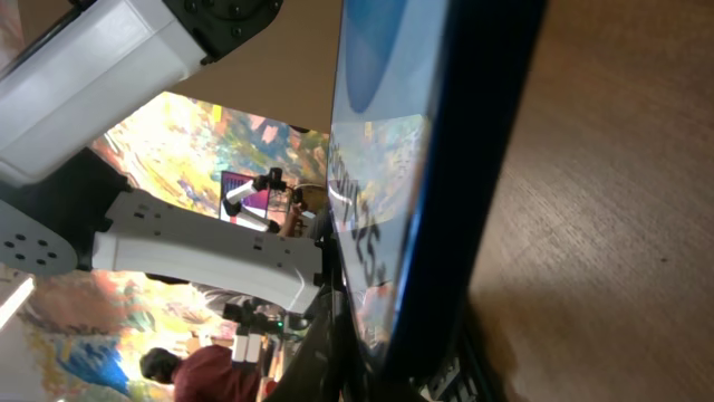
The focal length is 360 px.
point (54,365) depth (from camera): 3.29 metres
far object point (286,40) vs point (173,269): point (286,40)
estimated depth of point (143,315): 3.18 metres
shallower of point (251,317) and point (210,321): point (251,317)
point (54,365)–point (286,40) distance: 4.08 metres
